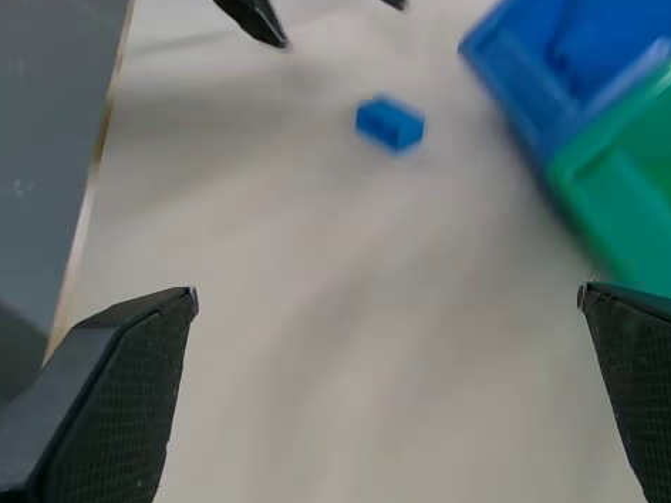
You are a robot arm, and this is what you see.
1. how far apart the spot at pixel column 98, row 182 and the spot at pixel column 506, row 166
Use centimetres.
20.0 cm
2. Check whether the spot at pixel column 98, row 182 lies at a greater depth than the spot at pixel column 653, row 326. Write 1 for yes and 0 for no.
1
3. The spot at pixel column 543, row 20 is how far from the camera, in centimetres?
30.4 cm
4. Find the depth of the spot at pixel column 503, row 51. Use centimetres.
28.6 cm
